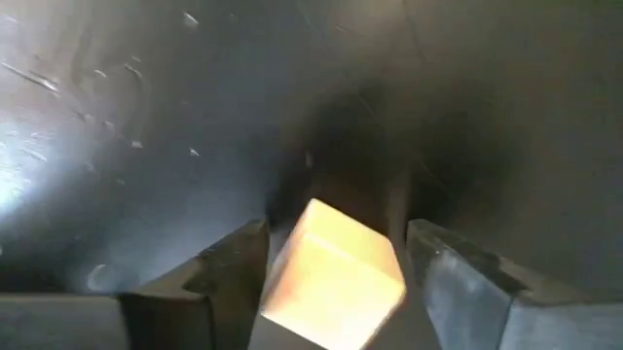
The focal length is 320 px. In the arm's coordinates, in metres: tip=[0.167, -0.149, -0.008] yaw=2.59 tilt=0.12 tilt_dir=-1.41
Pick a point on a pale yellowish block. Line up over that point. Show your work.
Pale yellowish block: pixel (331, 286)
Spot straight below the gripper: (342, 232)
Offset right in the image ~ -0.003 m
Offset up in the image ~ -0.002 m
Image right, in the arm's axes = (cos(yaw), sin(yaw)) = (cos(2.59), sin(2.59)) = (-0.852, 0.524)
Image up, in the arm's axes = (-sin(yaw), cos(yaw)) = (-0.524, -0.852)
Move = offset right * image right + offset up * image up = -0.003 * (-0.852, 0.524) + (-0.002) * (-0.524, -0.852) = (0.004, 0.000) m
New position = tip + move = (0.167, -0.149) + (0.004, 0.000) = (0.171, -0.149) m
Distance to move = sqrt(0.004**2 + 0.000**2) = 0.004 m
Lined up before the move (within 0.02 m)? 0.004 < 0.02, so yes
